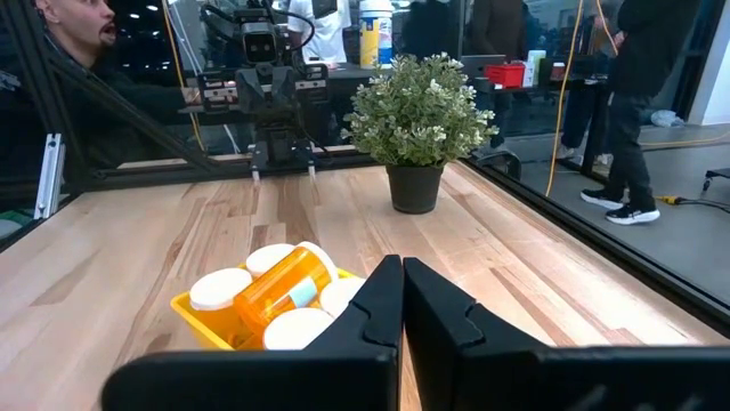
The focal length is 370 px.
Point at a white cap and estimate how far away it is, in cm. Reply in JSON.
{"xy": [213, 291], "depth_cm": 27.5}
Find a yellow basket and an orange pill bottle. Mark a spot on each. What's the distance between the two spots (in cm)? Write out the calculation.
Yellow basket: pixel (224, 324), depth ≈ 27.3 cm
Orange pill bottle: pixel (282, 291), depth ≈ 26.1 cm
Gap in the image plane ≈ 5.4 cm
Depth gap = 27.3 - 26.1 = 1.2 cm
Total distance = sqrt(gap in the image plane^2 + depth gap^2) = sqrt(5.4^2 + 1.2^2) = 5.5 cm
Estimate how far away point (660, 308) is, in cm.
34.7
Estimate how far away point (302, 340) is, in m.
0.231
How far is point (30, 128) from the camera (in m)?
0.687
